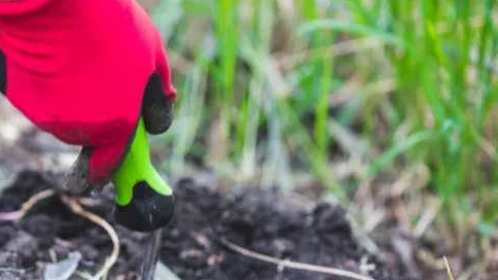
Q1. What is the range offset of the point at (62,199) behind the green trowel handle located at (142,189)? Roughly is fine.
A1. 16 centimeters.

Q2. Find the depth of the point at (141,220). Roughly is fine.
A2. 84 centimeters.

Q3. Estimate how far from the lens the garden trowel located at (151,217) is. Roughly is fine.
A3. 84 centimeters.

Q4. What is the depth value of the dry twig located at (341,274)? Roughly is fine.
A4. 95 centimeters.

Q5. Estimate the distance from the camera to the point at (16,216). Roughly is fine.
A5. 97 centimeters.

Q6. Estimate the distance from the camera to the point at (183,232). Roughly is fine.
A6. 100 centimeters.

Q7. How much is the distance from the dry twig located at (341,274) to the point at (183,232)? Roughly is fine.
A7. 15 centimeters.

